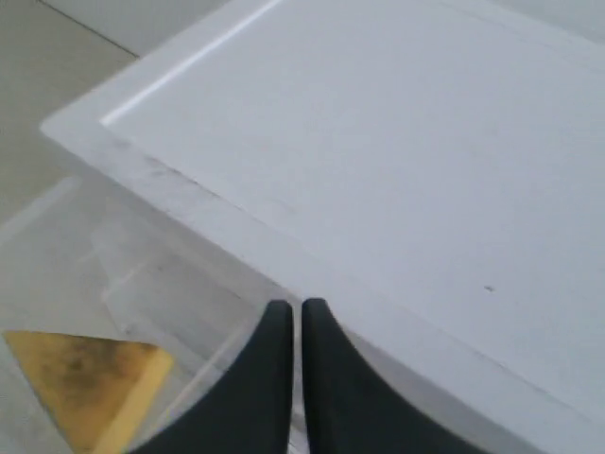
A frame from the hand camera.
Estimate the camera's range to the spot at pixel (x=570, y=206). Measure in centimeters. Approximately 21.4 cm.
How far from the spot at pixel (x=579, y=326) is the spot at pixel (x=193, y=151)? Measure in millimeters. Approximately 174 mm.
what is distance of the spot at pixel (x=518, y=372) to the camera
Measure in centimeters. Approximately 16.9 cm.
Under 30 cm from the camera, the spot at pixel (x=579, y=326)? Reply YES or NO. YES.
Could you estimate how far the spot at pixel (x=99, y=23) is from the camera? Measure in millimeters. Approximately 586 mm.
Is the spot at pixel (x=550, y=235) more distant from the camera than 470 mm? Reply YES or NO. NO.
